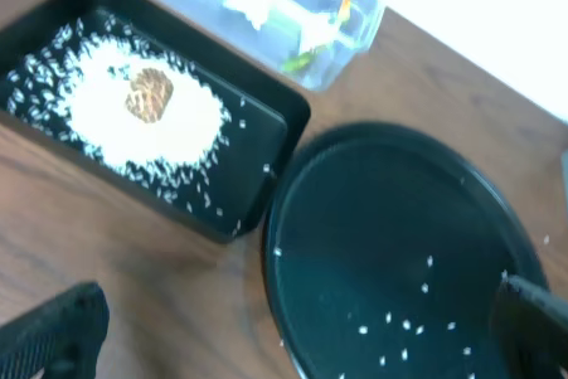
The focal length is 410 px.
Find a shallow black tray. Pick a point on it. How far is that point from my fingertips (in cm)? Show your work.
Where the fingertips would meet: pixel (295, 301), depth: about 9.5 cm
Shallow black tray: pixel (97, 3), depth: about 43.1 cm
Forward = object depth - fingertip depth = 43.1 - 9.5 = 33.6 cm
Right of the fingertips: about -21.4 cm
Down from the fingertips: about -19.7 cm
Straight-line distance = sqrt(forward^2 + right^2 + down^2) = sqrt(33.6^2 + (-21.4)^2 + (-19.7)^2) = 44.4 cm
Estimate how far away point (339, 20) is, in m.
0.505
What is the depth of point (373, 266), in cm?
42.3
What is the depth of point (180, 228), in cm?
36.3
